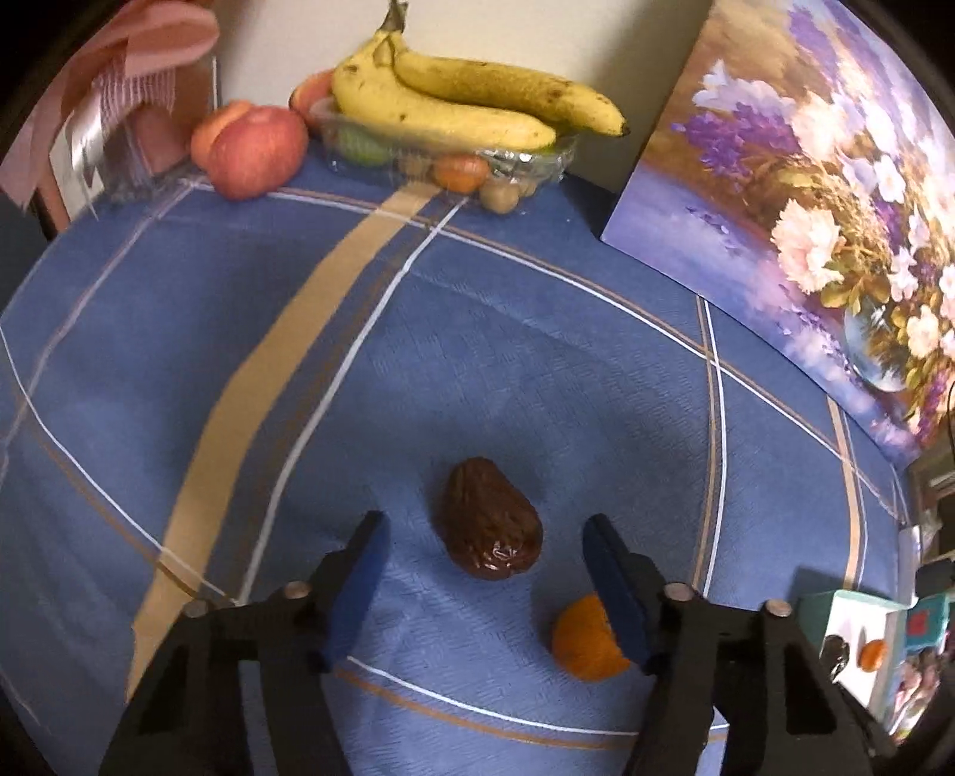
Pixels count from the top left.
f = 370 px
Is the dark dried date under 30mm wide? no
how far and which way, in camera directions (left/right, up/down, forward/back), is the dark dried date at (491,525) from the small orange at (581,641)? 32mm to the left, 43mm up and 9mm forward
